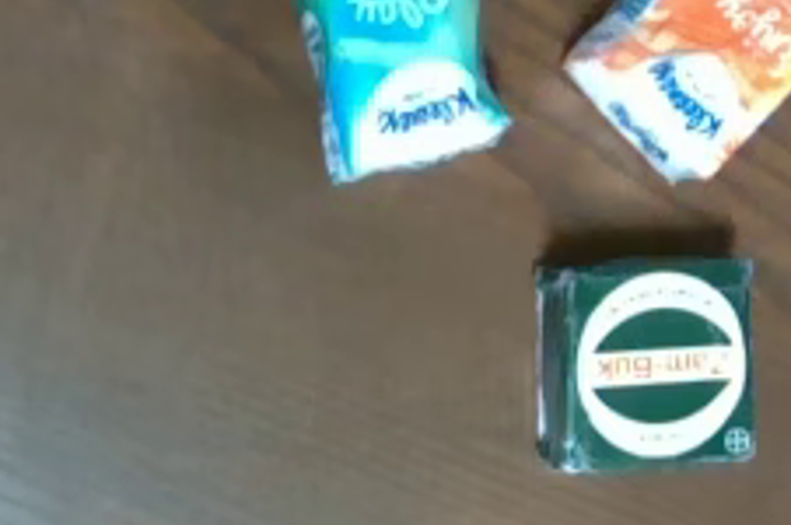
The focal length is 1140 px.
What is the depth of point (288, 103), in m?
0.34
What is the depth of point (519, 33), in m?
0.35
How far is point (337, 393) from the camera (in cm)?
35.1
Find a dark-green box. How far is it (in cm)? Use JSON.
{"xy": [642, 320], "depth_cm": 34.0}
